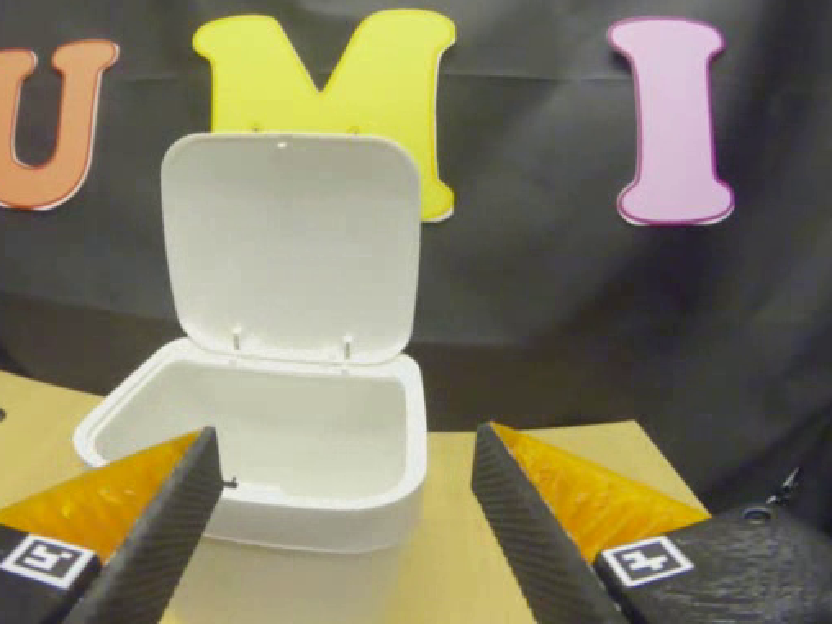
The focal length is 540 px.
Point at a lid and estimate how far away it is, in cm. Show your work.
Pixel: (290, 205)
Endpoints: (166, 248), (418, 248)
Span in pixels = 418 - 166 = 252 px
Real span ≈ 16.6 cm
Depth = focal length × real span / span in pixels = 540 × 16.6 / 252 = 35.6 cm
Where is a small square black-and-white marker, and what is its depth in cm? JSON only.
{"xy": [647, 562], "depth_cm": 6.4}
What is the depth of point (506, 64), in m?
0.58
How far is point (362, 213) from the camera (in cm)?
33.2
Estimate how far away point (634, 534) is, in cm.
7.9
